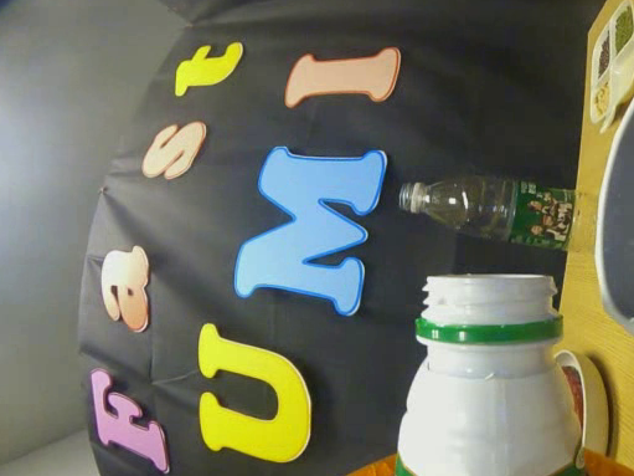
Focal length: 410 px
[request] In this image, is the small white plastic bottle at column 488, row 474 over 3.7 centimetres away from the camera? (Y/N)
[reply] Y.
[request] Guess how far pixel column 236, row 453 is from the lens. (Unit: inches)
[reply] About 31.6 inches.
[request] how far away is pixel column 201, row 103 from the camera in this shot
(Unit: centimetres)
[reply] About 99.3 centimetres.
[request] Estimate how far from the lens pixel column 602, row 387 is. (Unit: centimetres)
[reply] About 26.2 centimetres.
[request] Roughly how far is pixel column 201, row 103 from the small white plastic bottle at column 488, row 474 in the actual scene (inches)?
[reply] About 42.9 inches.
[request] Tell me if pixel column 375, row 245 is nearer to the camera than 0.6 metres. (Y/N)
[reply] N.
